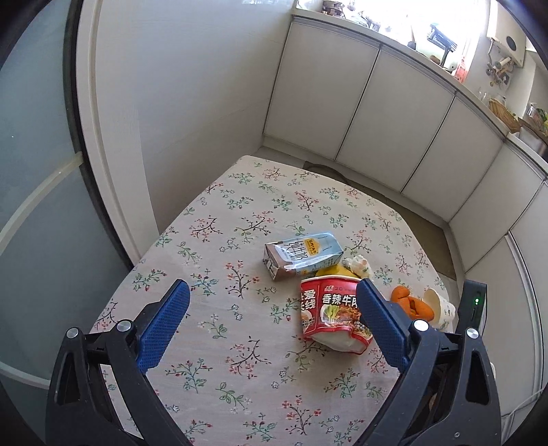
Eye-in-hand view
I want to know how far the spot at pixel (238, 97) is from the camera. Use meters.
0.621 meters
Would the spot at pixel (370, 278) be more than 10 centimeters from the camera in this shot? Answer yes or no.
yes
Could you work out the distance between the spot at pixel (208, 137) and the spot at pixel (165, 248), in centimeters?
41.3 centimeters
